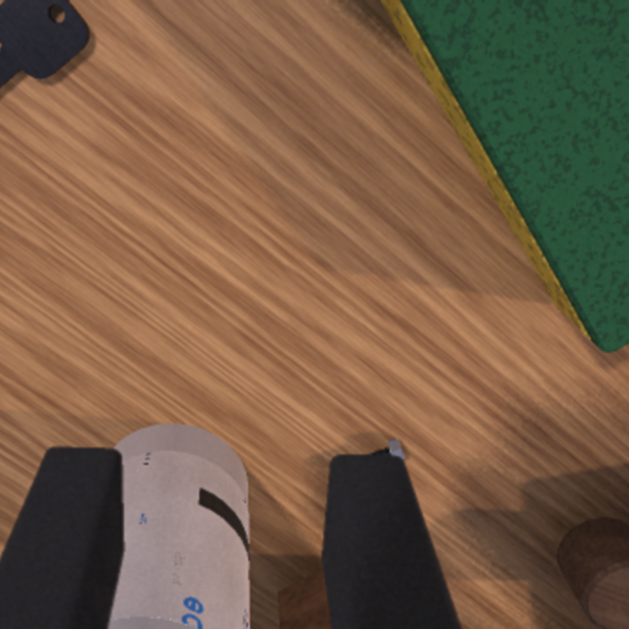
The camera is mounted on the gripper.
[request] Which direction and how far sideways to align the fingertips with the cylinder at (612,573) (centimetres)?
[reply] Right: 10.7 cm.
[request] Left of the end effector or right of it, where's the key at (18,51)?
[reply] Left.
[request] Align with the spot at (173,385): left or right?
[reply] Left.
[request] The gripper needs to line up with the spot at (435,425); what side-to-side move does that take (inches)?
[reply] Right: 2.3 in.
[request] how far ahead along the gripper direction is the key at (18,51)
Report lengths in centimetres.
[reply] Approx. 9.8 cm.
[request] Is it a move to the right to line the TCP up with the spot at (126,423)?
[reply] Nope.
